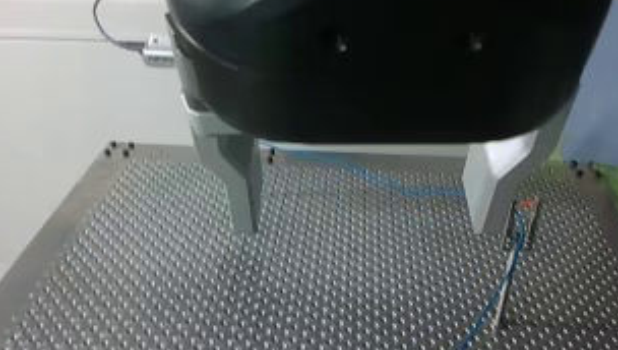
Is point column 29, row 123 or is point column 580, row 249 the farther one from the camera? Use a full sentence.
Answer: Between point column 29, row 123 and point column 580, row 249, the greater distance from the camera belongs to point column 29, row 123.
Is point column 137, row 62 or is point column 527, row 283 the farther one from the camera? Use a full sentence.
Answer: Between point column 137, row 62 and point column 527, row 283, the greater distance from the camera belongs to point column 137, row 62.
Is point column 57, row 84 or is point column 181, row 320 the farther one from the camera? Use a full sentence.
Answer: Between point column 57, row 84 and point column 181, row 320, the greater distance from the camera belongs to point column 57, row 84.
